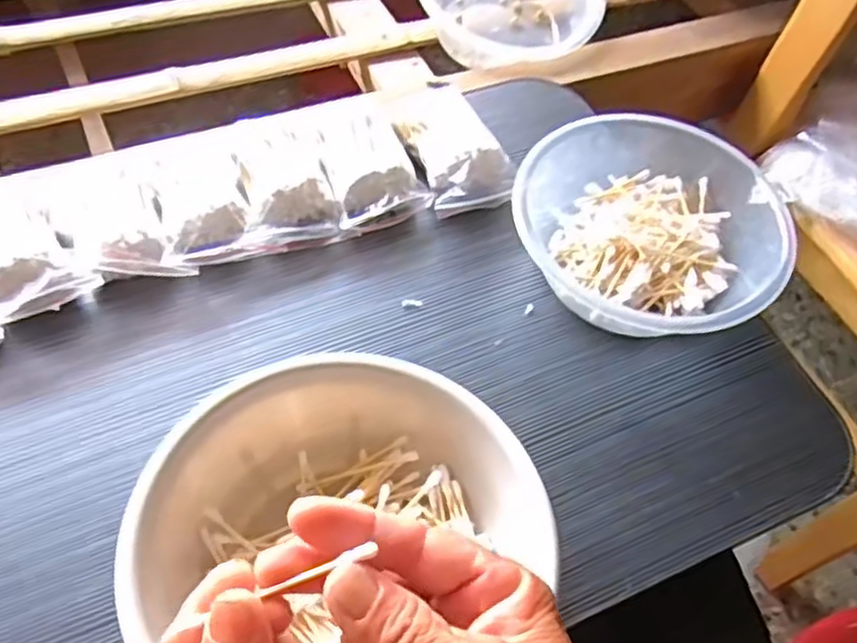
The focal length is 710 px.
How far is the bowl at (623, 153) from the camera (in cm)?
46.8
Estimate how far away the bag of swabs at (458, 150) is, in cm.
50.6
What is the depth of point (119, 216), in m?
0.443
